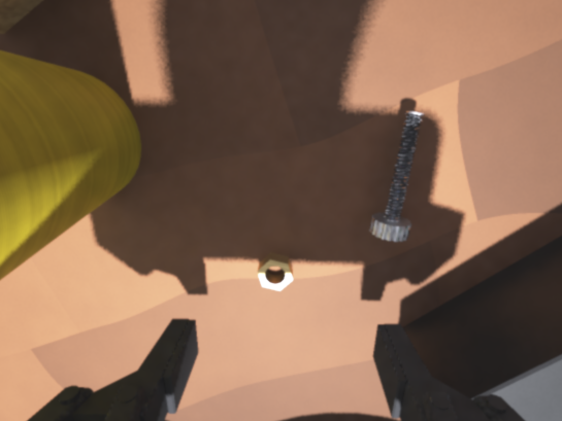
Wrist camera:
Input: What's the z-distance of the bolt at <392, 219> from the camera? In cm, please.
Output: 11.3
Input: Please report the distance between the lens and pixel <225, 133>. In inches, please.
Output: 4.6
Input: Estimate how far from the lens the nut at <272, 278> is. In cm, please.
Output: 13.2
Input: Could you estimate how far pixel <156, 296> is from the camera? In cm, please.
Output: 14.1
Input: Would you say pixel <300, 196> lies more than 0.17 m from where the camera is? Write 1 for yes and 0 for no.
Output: 0
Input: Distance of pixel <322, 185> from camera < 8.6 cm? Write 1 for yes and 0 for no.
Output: 0
